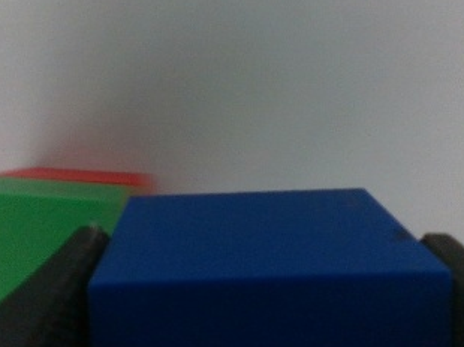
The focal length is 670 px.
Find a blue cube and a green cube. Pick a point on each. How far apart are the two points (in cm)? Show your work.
Blue cube: pixel (267, 284), depth ≈ 10.3 cm
Green cube: pixel (6, 219), depth ≈ 17.8 cm
Offset in the image plane ≈ 6.2 cm
Depth offset = 17.8 - 10.3 = 7.5 cm
Total distance = √(offset in the image plane² + depth offset²) = √(6.2² + 7.5²) = 9.7 cm
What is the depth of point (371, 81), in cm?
28.9
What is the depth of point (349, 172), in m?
0.28
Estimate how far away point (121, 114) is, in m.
0.28
